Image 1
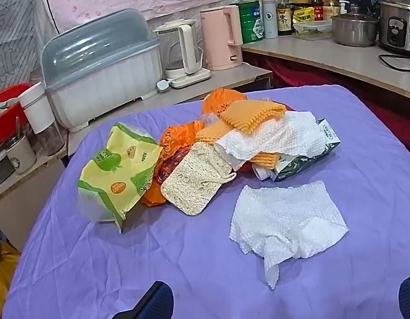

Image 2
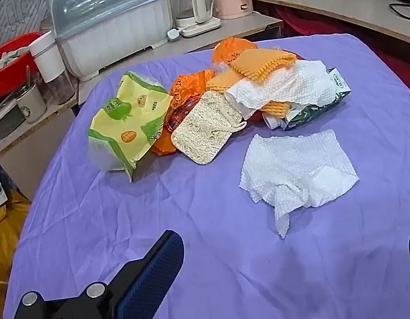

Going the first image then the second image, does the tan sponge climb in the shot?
yes
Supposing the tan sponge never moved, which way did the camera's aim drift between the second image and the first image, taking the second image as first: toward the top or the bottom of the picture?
the top
